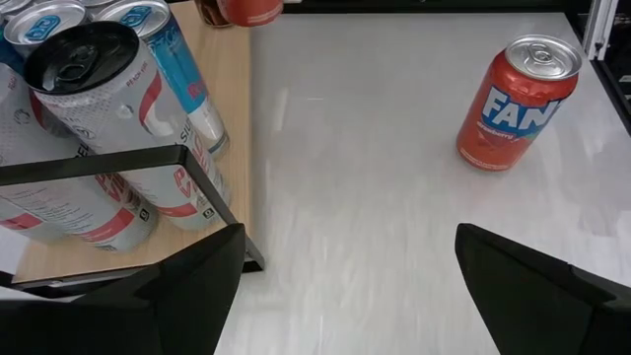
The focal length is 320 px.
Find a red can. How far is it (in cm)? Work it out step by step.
Pixel: (530, 78)
Opposite edges: (485, 77), (546, 125)
Apparent span = √((546 − 485)² + (125 − 77)²) = 78 px
Real span ≈ 6.4 cm
Distance = focal length × real span ÷ apparent span = 320 × 6.4 ÷ 78 = 26.3 cm
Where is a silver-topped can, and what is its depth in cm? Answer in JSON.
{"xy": [55, 15], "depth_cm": 21.8}
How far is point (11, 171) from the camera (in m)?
0.144
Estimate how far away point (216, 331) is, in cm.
8.5
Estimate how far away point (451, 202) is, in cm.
32.1
